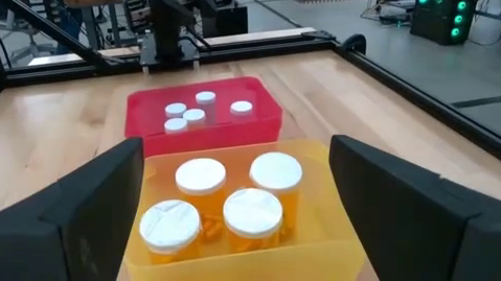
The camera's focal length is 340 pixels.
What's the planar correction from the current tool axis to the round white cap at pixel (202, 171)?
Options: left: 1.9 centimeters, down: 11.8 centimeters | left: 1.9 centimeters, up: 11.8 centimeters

left: 1.9 centimeters, down: 11.8 centimeters

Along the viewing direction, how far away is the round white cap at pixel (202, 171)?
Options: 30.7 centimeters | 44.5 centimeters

30.7 centimeters

